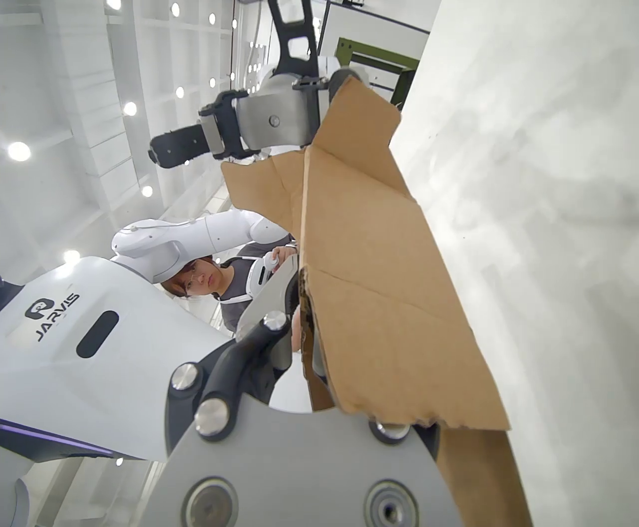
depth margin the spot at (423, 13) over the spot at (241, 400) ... 203.5 centimetres
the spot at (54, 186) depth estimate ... 347.1 centimetres
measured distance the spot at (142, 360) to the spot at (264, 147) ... 34.5 centimetres
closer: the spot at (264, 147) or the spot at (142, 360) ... the spot at (264, 147)
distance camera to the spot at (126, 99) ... 425.4 centimetres
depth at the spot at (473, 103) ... 29.6 centimetres
